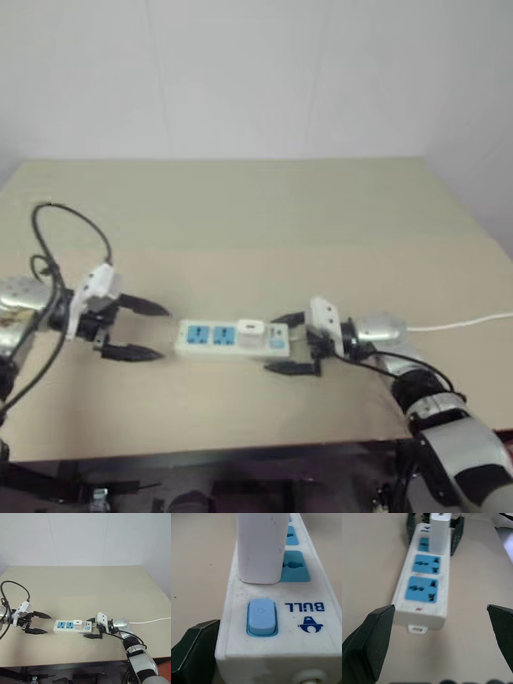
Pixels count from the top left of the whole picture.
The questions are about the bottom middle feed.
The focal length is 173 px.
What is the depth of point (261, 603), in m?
0.079
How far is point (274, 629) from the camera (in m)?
0.071
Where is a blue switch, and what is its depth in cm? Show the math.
Location: (262, 617)
Edges: (247, 617), (276, 617)
Apparent size = 276 - 247 = 29 px
True size ≈ 1.3 cm
Depth = focal length × true size / apparent size = 173 × 1.3 / 29 = 7.8 cm
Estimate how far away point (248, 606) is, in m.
0.079
